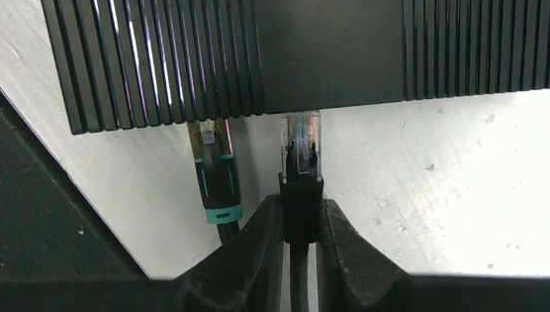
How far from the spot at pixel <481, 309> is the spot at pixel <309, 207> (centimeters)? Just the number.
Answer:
9.8
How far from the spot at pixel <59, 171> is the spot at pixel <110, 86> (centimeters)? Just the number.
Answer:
4.9
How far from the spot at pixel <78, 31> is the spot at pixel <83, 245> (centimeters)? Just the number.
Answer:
7.8
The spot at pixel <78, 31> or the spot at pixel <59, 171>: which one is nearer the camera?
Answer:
spot at pixel <78, 31>
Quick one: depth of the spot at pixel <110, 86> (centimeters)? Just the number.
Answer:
11.2
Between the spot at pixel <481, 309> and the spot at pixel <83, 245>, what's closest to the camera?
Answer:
spot at pixel <481, 309>
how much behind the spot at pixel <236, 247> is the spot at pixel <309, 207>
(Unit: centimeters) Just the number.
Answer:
3.1
